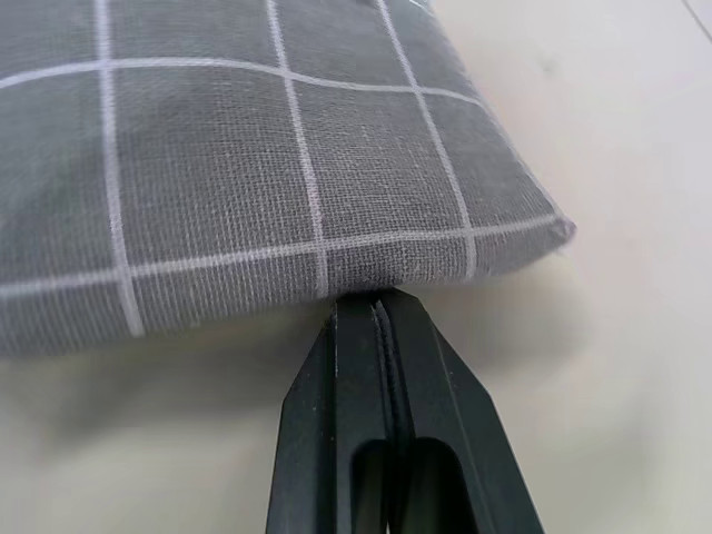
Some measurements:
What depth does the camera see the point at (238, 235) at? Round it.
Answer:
7 centimetres
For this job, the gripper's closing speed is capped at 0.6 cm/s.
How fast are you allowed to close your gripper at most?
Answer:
I may close my gripper at no more than 0.6 cm/s.
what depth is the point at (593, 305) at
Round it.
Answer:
12 centimetres
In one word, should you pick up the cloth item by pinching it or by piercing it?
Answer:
Pinching
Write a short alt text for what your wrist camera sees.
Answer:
A robot gripper's jaws meet the edge of a checked fabric item above a smooth surface.
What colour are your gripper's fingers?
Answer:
Black
